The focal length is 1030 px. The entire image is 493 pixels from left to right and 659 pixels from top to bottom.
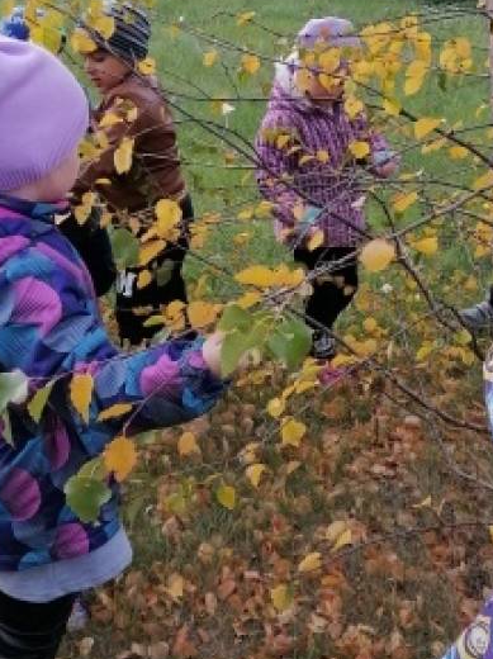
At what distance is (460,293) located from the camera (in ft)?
18.7

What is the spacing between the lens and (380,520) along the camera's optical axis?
3.93m

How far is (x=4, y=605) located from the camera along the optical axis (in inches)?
93.1

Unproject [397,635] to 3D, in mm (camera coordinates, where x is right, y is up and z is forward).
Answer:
(477, -964, 3258)

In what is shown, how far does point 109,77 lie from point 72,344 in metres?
2.11

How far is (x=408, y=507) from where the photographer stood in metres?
4.00

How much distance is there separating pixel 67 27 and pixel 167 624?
75.5 inches

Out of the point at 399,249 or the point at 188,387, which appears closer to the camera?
the point at 188,387

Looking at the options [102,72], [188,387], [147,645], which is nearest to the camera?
[188,387]

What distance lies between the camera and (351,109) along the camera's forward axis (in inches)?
98.2

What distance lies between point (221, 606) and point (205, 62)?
175cm

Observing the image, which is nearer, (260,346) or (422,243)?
(260,346)

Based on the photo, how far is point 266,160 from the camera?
3842 mm

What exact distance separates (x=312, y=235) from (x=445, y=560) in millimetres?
1801

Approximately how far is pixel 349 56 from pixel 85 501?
5.35 ft

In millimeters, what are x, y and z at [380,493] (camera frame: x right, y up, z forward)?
(532, -648, 4075)

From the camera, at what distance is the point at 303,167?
4209 mm

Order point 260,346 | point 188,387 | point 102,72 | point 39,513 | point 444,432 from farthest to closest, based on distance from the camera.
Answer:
point 444,432 > point 102,72 > point 39,513 > point 188,387 > point 260,346

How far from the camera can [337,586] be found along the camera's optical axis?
353 cm

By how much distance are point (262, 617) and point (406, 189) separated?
1481 mm

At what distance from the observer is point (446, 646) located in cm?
324

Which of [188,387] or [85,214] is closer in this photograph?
[188,387]

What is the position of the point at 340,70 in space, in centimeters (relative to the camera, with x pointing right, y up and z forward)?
(24, 65, 256)
